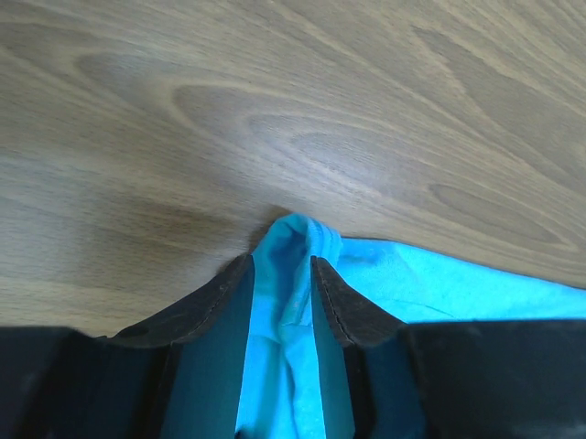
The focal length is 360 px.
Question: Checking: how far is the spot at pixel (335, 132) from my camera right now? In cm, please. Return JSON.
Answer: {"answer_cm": 18.3}

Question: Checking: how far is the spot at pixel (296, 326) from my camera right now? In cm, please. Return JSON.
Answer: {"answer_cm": 18.6}

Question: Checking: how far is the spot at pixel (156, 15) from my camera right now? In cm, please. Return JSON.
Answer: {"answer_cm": 13.9}

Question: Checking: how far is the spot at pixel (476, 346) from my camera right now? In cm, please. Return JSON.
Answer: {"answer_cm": 3.3}

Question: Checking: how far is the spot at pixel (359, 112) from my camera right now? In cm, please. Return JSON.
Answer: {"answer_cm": 18.5}

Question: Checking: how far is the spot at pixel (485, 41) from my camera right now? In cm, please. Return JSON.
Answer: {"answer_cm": 20.7}

